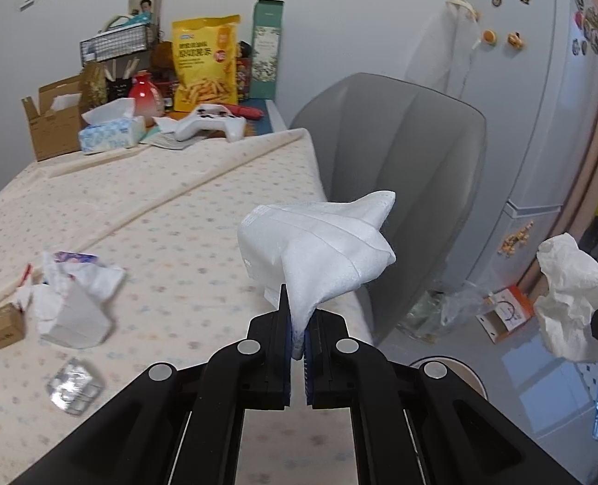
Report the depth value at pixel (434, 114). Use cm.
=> 48.6
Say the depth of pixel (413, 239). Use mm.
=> 509
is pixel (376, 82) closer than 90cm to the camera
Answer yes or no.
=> yes
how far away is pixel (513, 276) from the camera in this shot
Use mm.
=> 1061
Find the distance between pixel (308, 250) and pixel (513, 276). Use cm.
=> 139.8
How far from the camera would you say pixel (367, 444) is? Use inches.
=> 1.9
